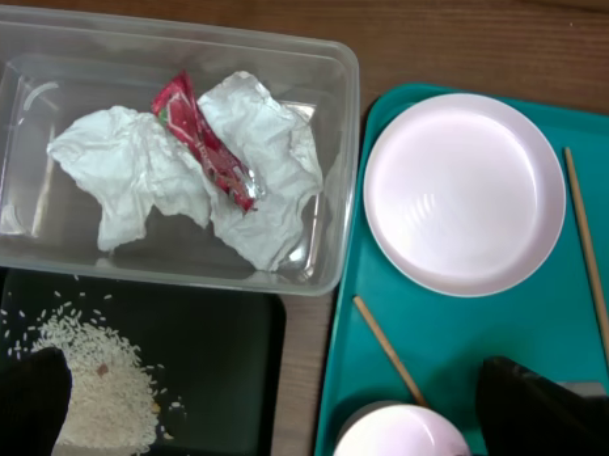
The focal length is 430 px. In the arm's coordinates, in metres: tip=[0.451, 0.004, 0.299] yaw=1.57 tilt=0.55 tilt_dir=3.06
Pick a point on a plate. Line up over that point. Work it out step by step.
Plate: at (464, 181)
Spot straight below the gripper: (258, 294)
Offset right in the picture: about 0.197 m
Offset up in the picture: about 0.104 m
Picture right, in the arm's axes = (cos(yaw), sin(yaw)) = (cos(1.57), sin(1.57)) = (0.001, 1.000)
Picture up, in the arm's axes = (-sin(yaw), cos(yaw)) = (-1.000, 0.001)
Move = offset right * picture right + offset up * picture up = 0.197 * (0.001, 1.000) + 0.104 * (-1.000, 0.001) = (-0.104, 0.197) m
Target = tip + move = (0.451, 0.004) + (-0.104, 0.197) = (0.347, 0.201) m
Length of the move = sqrt((-0.104)^2 + 0.197^2) = 0.223 m
Lined up before the move (within 0.02 m)? 0.223 >= 0.02, so no
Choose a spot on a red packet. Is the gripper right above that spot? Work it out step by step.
Red packet: at (176, 109)
Spot straight below the gripper: (258, 294)
Offset right in the picture: about -0.072 m
Offset up in the picture: about 0.154 m
Picture right, in the arm's axes = (cos(yaw), sin(yaw)) = (cos(1.57), sin(1.57)) = (0.001, 1.000)
Picture up, in the arm's axes = (-sin(yaw), cos(yaw)) = (-1.000, 0.001)
Move = offset right * picture right + offset up * picture up = -0.072 * (0.001, 1.000) + 0.154 * (-1.000, 0.001) = (-0.154, -0.072) m
Target = tip + move = (0.451, 0.004) + (-0.154, -0.072) = (0.297, -0.068) m
Length of the move = sqrt((-0.154)^2 + (-0.072)^2) = 0.170 m
Lined up (within 0.02 m)? 0.170 >= 0.02, so no
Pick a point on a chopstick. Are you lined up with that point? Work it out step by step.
Chopstick: at (601, 309)
Spot straight below the gripper: (258, 294)
Offset right in the picture: about 0.326 m
Offset up in the picture: about -0.018 m
Picture right, in the arm's axes = (cos(yaw), sin(yaw)) = (cos(1.57), sin(1.57)) = (0.001, 1.000)
Picture up, in the arm's axes = (-sin(yaw), cos(yaw)) = (-1.000, 0.001)
Move = offset right * picture right + offset up * picture up = 0.326 * (0.001, 1.000) + (-0.018) * (-1.000, 0.001) = (0.018, 0.326) m
Target = tip + move = (0.451, 0.004) + (0.018, 0.326) = (0.469, 0.330) m
Length of the move = sqrt(0.018^2 + 0.326^2) = 0.326 m
Lined up (within 0.02 m)? 0.326 >= 0.02, so no
